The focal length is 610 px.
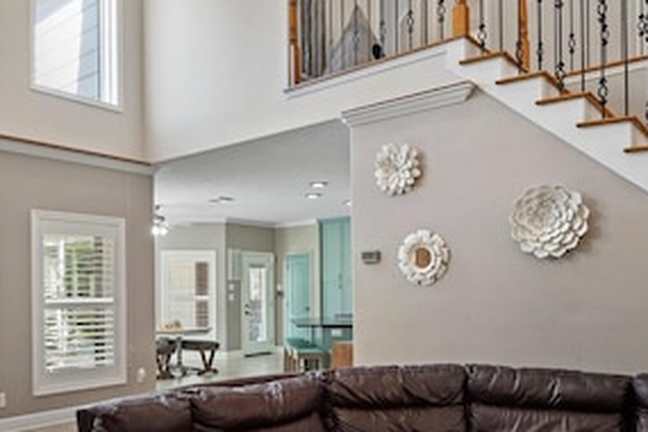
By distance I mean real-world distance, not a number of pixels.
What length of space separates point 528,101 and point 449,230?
102cm

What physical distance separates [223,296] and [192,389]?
8.40 meters

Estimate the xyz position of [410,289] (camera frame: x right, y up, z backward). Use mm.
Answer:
(650, -584, -4761)

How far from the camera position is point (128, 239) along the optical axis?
653 cm

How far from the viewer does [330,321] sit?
8.83 metres

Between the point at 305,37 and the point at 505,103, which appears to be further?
the point at 305,37

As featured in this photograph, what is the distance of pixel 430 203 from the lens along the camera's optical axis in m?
4.67

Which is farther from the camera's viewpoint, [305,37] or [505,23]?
[505,23]

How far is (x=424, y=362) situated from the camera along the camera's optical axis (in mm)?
4676

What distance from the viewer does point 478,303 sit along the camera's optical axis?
4.44m

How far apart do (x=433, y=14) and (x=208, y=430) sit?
630 centimetres

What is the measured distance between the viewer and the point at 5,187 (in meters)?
5.51

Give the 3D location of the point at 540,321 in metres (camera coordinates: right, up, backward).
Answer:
(1.44, -0.73, -4.22)

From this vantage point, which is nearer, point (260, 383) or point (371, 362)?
point (260, 383)

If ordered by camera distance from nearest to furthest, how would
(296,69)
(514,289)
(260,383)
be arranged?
(260,383), (514,289), (296,69)

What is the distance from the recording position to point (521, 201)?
4268 mm

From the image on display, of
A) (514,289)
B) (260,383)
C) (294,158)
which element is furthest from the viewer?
(294,158)

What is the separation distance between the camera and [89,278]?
6.16 meters

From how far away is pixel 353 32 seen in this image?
5.98 metres

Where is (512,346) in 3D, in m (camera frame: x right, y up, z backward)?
(1.30, -0.92, -4.31)

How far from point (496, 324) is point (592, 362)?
0.64 meters

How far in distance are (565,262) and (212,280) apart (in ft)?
27.1

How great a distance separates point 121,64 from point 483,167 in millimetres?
4157
